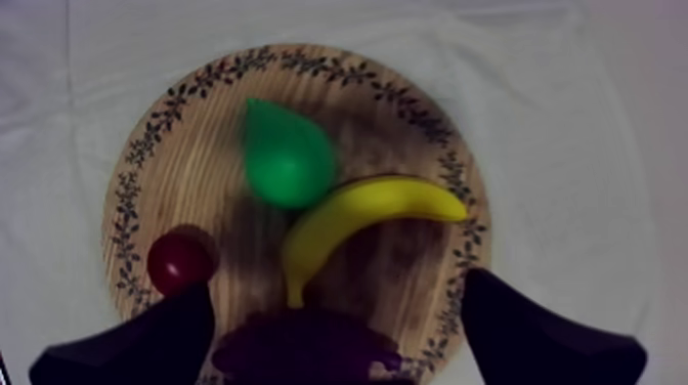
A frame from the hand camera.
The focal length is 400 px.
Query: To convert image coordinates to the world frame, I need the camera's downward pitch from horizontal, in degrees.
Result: 82°
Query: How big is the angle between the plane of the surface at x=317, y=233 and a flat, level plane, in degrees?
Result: 10°
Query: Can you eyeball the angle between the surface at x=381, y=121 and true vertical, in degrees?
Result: 85°
